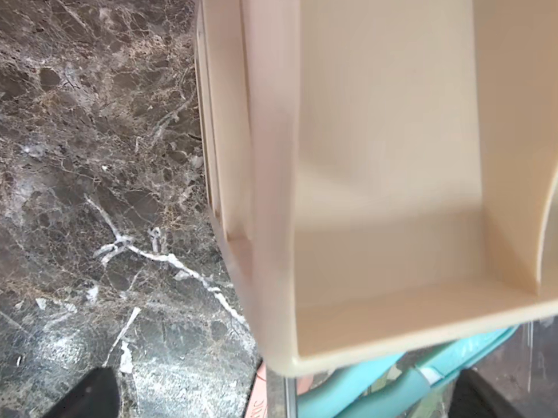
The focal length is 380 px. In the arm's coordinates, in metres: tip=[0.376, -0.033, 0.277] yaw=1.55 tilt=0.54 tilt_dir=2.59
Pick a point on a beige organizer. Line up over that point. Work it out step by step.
Beige organizer: at (521, 86)
Going straight down, the gripper lands at: (276, 377)
Gap right in the picture ≈ 0.083 m
Gap up in the picture ≈ 0.076 m
Picture right, in the arm's axes = (cos(yaw), sin(yaw)) = (cos(1.55), sin(1.55)) = (0.021, 1.000)
Picture up, in the arm's axes = (-sin(yaw), cos(yaw)) = (-1.000, 0.021)
Move = gap right × picture right + gap up × picture up = 0.083 × (0.021, 1.000) + 0.076 × (-1.000, 0.021) = (-0.074, 0.085) m
New position = tip + move = (0.376, -0.033) + (-0.074, 0.085) = (0.302, 0.052) m
Distance to move = √((-0.074)² + 0.085²) = 0.113 m
Lined up before the move (within 0.02 m)? 0.113 ≥ 0.02, so no
